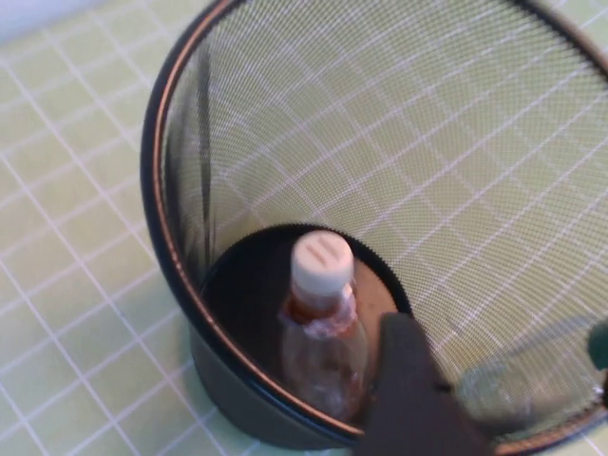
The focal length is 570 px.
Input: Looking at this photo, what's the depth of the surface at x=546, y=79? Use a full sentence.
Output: From the viewpoint of this photo, the surface at x=546, y=79 is 65 centimetres away.
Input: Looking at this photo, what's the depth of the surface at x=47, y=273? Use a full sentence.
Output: From the viewpoint of this photo, the surface at x=47, y=273 is 46 centimetres away.
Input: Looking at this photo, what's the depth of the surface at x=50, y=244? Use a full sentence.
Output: From the viewpoint of this photo, the surface at x=50, y=244 is 48 centimetres away.
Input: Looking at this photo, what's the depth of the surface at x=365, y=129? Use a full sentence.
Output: From the viewpoint of this photo, the surface at x=365, y=129 is 58 centimetres away.
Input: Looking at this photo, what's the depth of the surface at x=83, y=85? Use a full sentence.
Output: From the viewpoint of this photo, the surface at x=83, y=85 is 55 centimetres away.
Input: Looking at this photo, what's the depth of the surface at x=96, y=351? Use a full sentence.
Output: From the viewpoint of this photo, the surface at x=96, y=351 is 44 centimetres away.
